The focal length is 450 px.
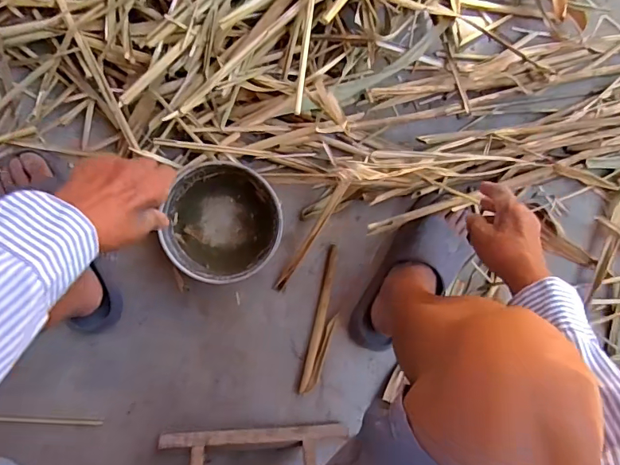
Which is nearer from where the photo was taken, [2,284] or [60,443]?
[2,284]

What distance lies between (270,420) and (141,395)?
0.666ft

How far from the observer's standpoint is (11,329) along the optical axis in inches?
11.41

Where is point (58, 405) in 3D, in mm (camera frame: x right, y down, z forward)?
(-380, 262, 688)

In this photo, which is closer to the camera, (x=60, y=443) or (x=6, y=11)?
(x=6, y=11)

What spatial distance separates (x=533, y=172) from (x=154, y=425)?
71.0cm

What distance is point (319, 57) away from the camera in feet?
2.16

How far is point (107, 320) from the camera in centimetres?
66.8

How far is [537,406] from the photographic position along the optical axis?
261mm

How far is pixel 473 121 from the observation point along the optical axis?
72.2 centimetres

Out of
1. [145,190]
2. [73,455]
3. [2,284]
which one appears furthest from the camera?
[73,455]

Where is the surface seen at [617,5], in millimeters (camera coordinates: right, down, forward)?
(497, -368, 733)

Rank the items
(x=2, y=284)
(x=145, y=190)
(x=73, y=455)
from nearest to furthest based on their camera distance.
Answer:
(x=2, y=284) → (x=145, y=190) → (x=73, y=455)

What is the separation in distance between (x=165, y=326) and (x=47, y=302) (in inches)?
15.07

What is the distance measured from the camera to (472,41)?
0.69 meters

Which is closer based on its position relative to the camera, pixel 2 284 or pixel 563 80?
pixel 2 284

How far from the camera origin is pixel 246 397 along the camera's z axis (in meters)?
0.72

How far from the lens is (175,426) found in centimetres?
70.7

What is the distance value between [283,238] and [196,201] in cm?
14.0

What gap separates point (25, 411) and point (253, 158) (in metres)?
0.51

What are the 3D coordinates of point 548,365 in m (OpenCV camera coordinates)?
(0.141, 0.078, 0.268)

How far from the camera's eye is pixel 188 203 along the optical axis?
65.6 cm

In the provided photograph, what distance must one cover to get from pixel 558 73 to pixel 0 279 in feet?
2.55
